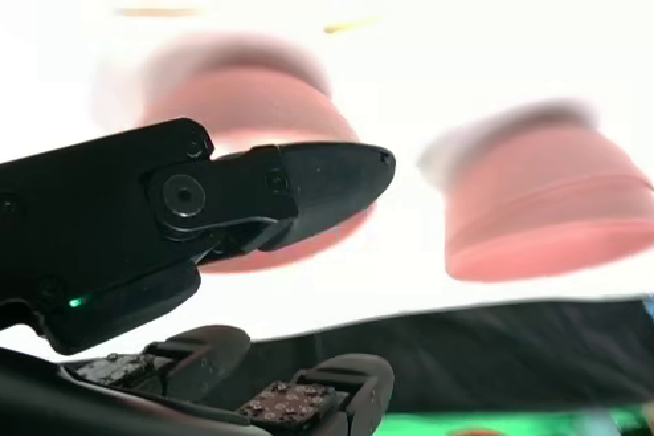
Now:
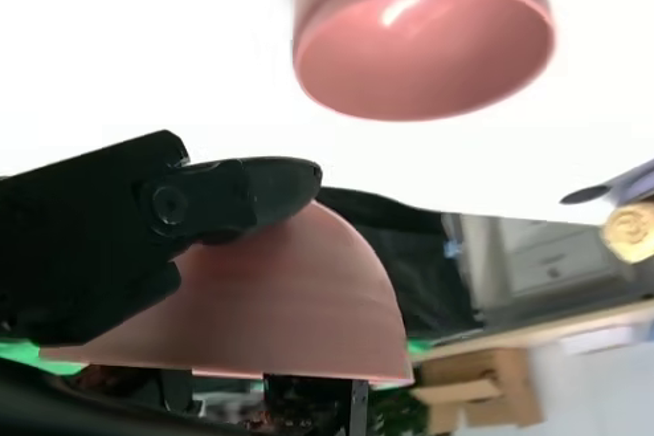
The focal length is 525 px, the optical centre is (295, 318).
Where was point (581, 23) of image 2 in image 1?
out of view
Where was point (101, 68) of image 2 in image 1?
[298, 269]
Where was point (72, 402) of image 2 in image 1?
on the gripper
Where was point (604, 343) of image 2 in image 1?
out of view
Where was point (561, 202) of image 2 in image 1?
out of view
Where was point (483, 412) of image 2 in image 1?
out of view
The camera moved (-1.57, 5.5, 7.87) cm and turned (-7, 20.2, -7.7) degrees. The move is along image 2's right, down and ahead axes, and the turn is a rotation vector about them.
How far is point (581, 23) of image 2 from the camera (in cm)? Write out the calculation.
In image 1: out of view, so can't triangulate
Depth by eye ≈ 34.4 cm
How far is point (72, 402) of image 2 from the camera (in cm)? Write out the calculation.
In image 1: it moves with the camera, so can't triangulate
Depth by eye ≈ 6.5 cm
